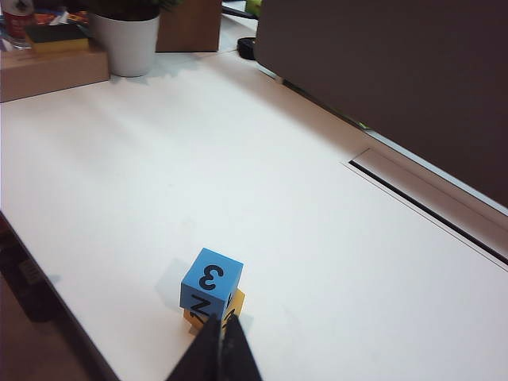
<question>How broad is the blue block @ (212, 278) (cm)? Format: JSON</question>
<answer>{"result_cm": 5.4}</answer>
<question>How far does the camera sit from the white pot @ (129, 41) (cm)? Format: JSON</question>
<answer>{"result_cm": 77.8}</answer>
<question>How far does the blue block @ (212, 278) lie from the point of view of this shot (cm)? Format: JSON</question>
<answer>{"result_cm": 37.7}</answer>
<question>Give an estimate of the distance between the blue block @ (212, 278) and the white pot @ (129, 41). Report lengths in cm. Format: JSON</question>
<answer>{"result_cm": 61.7}</answer>
